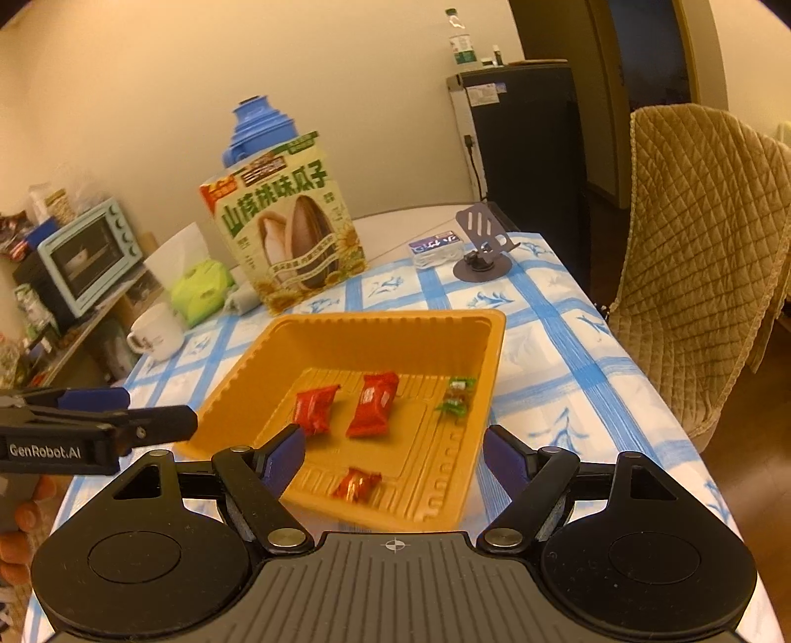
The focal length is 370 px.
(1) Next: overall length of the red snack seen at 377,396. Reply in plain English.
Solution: The overall length of the red snack seen at 377,396 works out to 62mm.
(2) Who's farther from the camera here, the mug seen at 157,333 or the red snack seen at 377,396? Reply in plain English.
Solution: Comparing the mug seen at 157,333 with the red snack seen at 377,396, the object at greater depth is the mug.
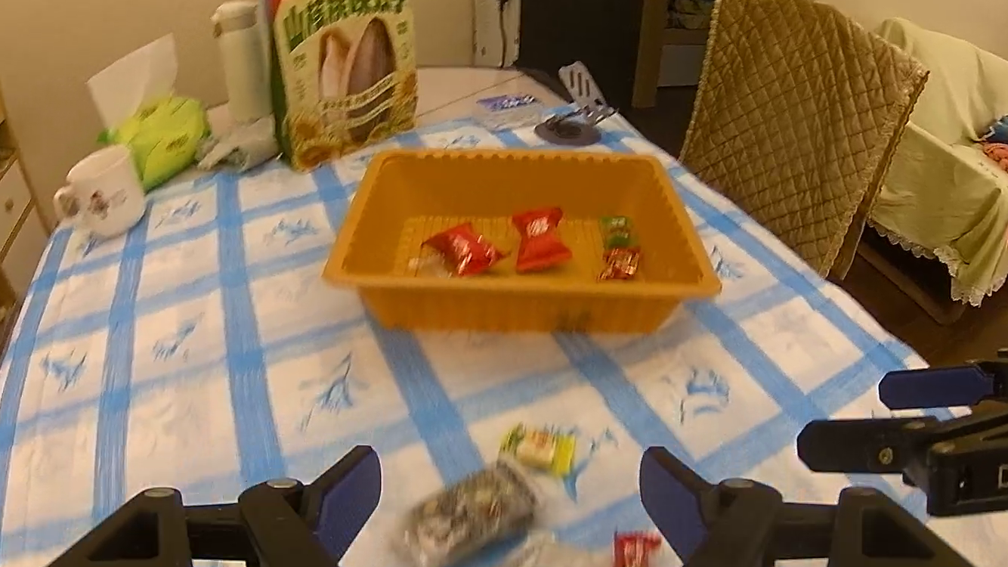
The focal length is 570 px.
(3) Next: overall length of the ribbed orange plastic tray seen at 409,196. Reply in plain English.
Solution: The overall length of the ribbed orange plastic tray seen at 409,196 works out to 272mm.
